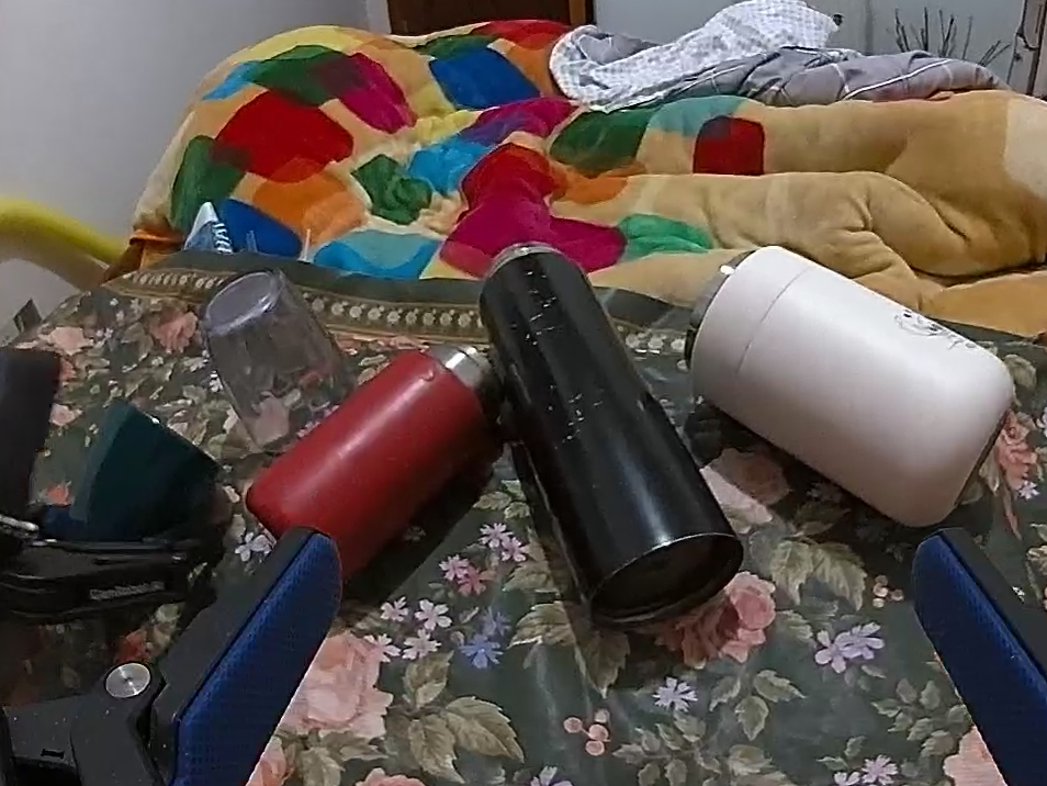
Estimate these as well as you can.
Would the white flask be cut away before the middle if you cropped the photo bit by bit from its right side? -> yes
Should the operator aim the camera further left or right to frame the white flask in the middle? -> right
